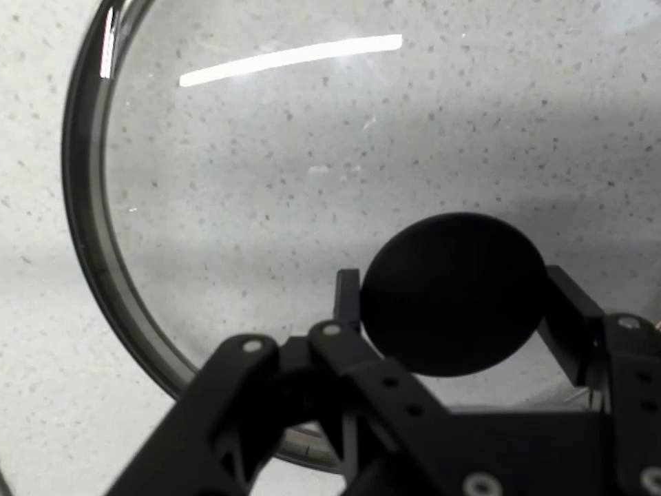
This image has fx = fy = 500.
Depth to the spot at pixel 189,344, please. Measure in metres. 0.26
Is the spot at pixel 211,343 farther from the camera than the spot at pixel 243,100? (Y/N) Y.
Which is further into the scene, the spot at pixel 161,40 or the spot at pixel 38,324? spot at pixel 38,324
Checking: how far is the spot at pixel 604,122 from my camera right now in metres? 0.20
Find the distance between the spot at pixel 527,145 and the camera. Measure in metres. 0.21
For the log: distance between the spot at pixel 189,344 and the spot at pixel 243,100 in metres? 0.13
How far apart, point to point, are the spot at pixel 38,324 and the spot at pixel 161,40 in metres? 0.16
